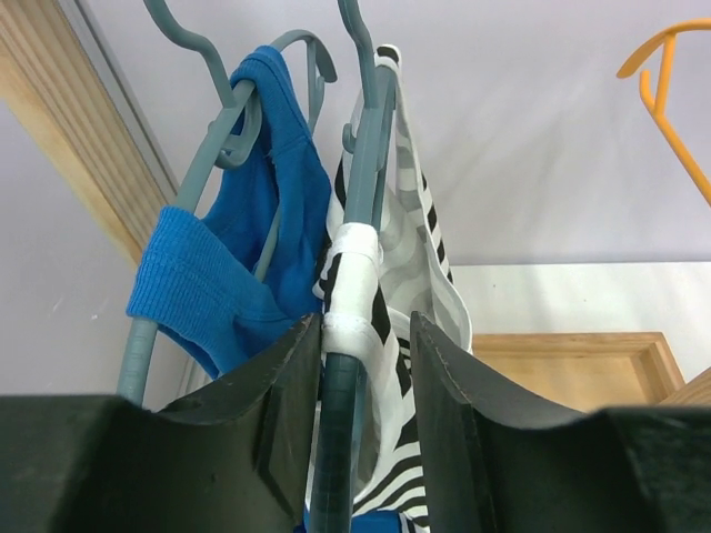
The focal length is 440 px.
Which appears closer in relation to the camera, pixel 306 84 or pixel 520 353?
pixel 306 84

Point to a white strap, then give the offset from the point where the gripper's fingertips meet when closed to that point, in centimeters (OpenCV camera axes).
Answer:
[353,261], offset (-0.4, -2.1, 0.1)

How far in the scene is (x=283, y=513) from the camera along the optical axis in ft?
0.291

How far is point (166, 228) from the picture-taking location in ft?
0.561

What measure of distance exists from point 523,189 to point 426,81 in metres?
0.232

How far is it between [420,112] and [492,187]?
0.168 meters

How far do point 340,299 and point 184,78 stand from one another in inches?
18.95

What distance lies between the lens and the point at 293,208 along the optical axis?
0.917 feet

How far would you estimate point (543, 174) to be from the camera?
0.615 meters

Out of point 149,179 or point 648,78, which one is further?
point 648,78

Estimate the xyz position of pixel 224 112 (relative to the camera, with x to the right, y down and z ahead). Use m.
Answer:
(-0.065, -0.074, 0.206)

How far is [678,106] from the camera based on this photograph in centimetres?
52.7

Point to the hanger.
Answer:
(361, 167)

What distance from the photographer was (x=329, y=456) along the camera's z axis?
4.75 inches

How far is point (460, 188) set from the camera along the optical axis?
0.639m

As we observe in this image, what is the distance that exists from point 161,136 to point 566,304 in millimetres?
655

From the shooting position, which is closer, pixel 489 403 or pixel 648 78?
pixel 489 403

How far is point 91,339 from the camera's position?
486mm

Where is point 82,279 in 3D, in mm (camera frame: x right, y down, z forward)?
(-305, 13, 470)
